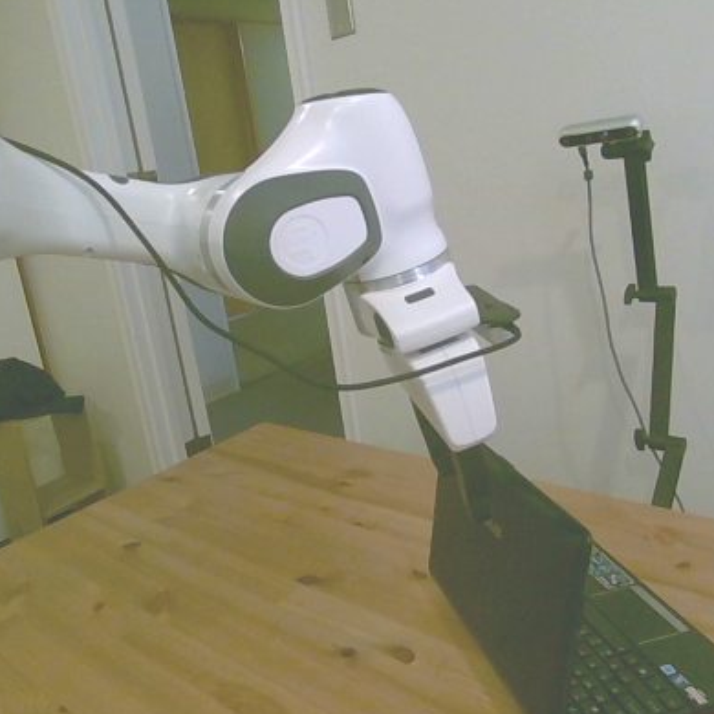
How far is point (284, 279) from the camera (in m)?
0.47
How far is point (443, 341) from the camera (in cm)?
49.8
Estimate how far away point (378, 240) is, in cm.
49.5
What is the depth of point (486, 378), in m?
0.50
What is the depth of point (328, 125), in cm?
48.5
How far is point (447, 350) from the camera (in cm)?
50.1
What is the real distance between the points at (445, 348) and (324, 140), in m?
0.16
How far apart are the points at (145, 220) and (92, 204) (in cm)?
4.0
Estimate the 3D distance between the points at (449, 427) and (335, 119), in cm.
22.4
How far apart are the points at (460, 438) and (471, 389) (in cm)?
3.6
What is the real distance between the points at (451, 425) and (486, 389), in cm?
3.5
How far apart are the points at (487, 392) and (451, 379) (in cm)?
2.8
